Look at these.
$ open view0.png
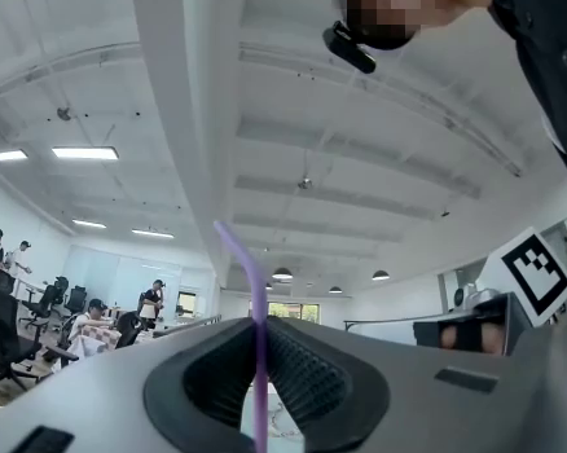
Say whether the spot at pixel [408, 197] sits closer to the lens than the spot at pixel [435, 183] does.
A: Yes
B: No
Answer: B
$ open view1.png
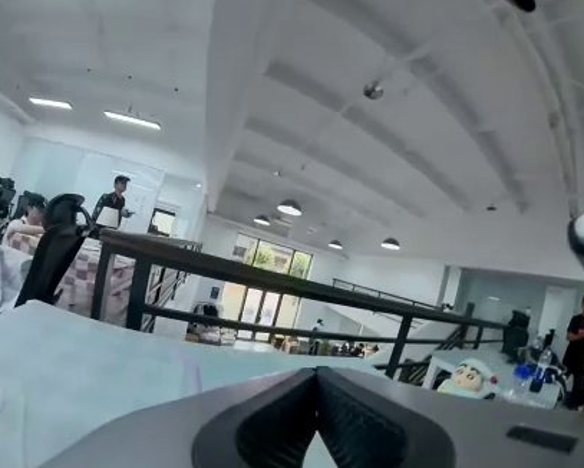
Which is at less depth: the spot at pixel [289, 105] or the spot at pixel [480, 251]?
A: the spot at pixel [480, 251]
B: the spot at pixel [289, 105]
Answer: B
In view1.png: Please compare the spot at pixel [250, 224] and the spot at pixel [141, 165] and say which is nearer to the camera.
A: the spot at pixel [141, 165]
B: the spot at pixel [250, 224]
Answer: A
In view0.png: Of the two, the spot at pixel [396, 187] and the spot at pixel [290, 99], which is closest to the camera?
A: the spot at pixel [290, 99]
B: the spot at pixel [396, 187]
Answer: A
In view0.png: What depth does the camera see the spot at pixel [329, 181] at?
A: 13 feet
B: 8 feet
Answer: A
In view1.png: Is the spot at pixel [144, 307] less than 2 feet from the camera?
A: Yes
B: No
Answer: B
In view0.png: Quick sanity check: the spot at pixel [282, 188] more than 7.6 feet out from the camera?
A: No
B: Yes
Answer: B
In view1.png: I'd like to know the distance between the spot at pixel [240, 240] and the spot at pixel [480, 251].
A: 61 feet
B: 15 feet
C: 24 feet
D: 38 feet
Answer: C
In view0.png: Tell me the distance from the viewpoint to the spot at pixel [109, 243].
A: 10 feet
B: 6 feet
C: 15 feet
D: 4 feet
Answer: C
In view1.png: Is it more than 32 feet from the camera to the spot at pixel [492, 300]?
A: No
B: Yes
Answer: A
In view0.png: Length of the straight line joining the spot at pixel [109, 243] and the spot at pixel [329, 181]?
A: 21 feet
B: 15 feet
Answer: A
